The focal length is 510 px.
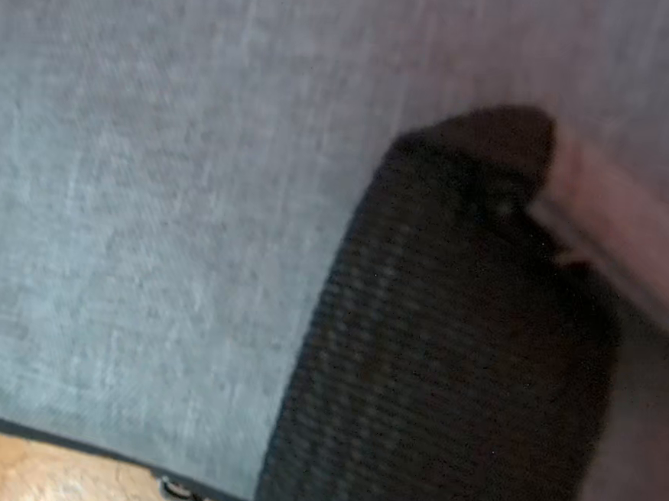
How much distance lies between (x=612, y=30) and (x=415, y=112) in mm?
31

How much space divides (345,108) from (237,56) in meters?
0.021

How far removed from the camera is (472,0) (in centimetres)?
9.6

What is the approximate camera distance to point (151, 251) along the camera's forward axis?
0.085 m

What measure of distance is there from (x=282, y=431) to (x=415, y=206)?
0.036 m

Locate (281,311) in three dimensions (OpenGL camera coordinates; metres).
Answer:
(-0.009, -0.009, -0.084)

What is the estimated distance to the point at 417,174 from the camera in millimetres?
81

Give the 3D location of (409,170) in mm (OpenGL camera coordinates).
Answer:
(10, 11, -81)

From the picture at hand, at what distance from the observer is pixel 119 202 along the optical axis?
0.284 feet

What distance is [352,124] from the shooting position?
90 millimetres

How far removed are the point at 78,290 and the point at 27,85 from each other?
3.4 cm

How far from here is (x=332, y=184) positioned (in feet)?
0.288

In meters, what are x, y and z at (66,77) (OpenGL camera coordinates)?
(-0.048, 0.029, -0.087)

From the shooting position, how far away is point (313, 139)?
0.090 meters

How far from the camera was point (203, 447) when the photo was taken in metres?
0.083

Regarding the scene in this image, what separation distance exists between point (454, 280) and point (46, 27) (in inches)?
3.08

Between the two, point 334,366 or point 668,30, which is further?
point 668,30

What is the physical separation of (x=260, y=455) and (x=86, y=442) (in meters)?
0.034

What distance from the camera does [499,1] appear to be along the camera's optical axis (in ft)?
0.314
